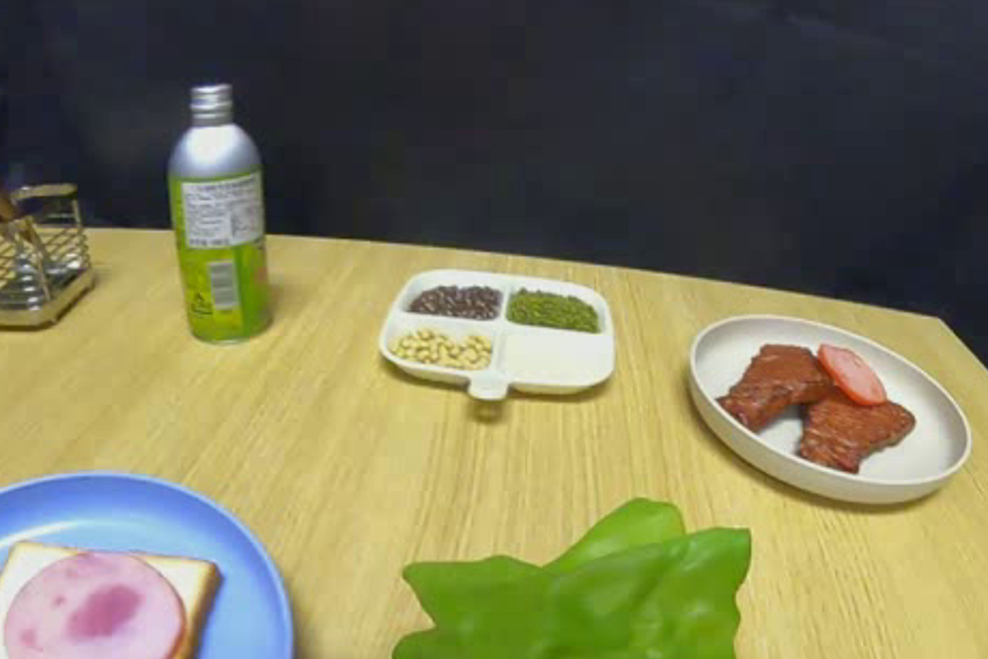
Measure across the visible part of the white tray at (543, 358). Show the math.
Physical size ~ 16.5 cm
Edges: (382, 327), (614, 346)
Size in pixels = sqrt((614 - 382)**2 + (346 - 327)**2) = 233 px
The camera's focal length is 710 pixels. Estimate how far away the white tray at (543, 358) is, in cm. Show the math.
Depth = focal length * physical size / size in pixels = 710 * 16.5 / 233 = 50.3 cm
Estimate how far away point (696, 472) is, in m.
0.41
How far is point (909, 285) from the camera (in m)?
0.70
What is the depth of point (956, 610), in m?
0.32
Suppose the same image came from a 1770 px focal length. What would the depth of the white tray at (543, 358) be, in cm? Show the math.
Depth = focal length * physical size / size in pixels = 1770 * 16.5 / 233 = 125.3 cm
